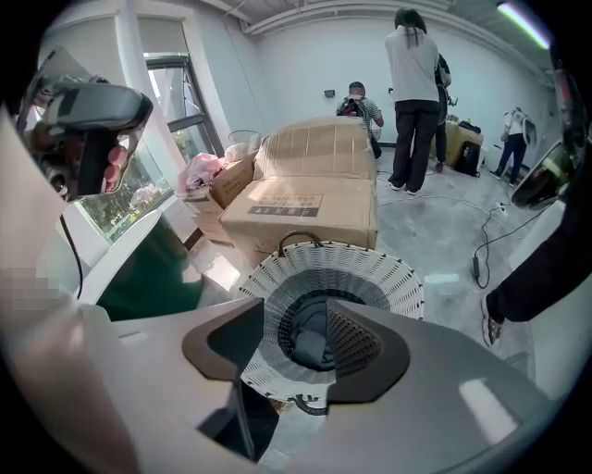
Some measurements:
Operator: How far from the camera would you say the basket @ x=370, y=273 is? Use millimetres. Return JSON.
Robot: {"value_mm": 378}
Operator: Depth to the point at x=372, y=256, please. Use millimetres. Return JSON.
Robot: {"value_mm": 339}
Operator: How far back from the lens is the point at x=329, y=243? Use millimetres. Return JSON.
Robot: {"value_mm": 369}
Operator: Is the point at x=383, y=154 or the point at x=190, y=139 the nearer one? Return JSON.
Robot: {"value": "point at x=190, y=139"}
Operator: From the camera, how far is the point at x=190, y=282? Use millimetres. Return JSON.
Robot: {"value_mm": 744}
